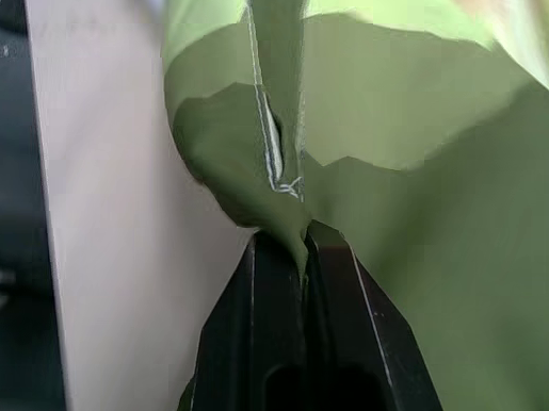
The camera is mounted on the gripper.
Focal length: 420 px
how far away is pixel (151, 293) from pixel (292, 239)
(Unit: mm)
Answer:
89
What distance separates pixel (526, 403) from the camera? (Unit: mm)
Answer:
79
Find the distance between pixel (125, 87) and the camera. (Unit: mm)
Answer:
199
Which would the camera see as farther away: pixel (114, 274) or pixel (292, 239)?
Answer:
pixel (114, 274)
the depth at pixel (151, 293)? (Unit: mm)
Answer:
149
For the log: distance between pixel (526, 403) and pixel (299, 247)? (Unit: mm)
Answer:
52
